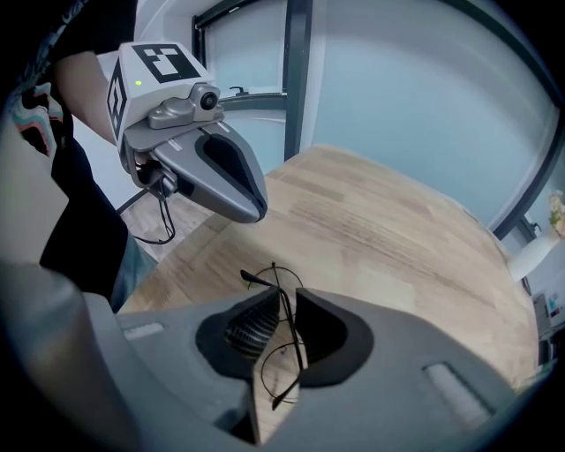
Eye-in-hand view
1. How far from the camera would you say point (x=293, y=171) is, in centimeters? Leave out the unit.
29.7
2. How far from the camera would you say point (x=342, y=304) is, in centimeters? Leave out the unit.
7.6
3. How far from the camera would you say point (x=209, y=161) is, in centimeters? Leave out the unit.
10.0
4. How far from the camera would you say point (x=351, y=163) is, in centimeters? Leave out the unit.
36.1
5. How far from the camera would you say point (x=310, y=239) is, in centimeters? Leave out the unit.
17.1
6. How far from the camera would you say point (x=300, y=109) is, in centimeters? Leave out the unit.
62.6
